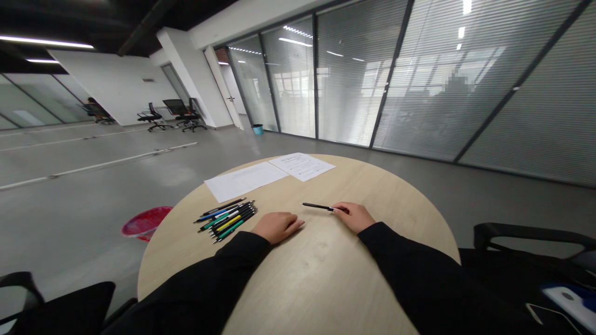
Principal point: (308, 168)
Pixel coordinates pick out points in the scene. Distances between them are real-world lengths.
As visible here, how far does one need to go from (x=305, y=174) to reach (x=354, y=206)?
0.324m

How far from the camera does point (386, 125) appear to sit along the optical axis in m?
2.744

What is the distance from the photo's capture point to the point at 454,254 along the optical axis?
33.8cm

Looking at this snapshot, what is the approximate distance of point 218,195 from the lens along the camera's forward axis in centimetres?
54.3

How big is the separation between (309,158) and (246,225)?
53.7 centimetres

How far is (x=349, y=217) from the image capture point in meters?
0.377

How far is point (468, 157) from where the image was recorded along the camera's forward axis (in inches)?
76.34

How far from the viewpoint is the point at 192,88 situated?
415.9cm

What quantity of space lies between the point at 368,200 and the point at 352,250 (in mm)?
212

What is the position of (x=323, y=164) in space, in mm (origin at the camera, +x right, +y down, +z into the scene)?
(75, -28, 763)

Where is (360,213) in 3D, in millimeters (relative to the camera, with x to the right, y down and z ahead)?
(132, 151, 375)

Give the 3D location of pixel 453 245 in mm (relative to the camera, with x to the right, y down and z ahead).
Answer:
(350, 248, 359)

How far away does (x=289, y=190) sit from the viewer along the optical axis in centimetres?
57.2

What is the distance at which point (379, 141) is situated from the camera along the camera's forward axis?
8.375 ft

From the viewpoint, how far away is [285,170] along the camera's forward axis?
711 mm
